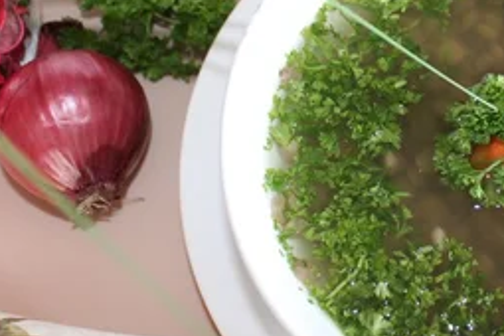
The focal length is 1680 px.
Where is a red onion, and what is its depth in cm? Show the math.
Pixel: (76, 127)
Opposite edges: (36, 60), (121, 204)
Span in the image = sqrt((121 - 36)^2 + (204 - 60)^2) = 167 px
Real span: about 7.6 cm
Distance from the camera = focal length * real span / span in the image = 1680 * 7.6 / 167 = 76.5 cm
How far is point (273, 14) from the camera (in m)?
0.729
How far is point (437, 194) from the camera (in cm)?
74.1
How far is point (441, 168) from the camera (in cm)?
73.7
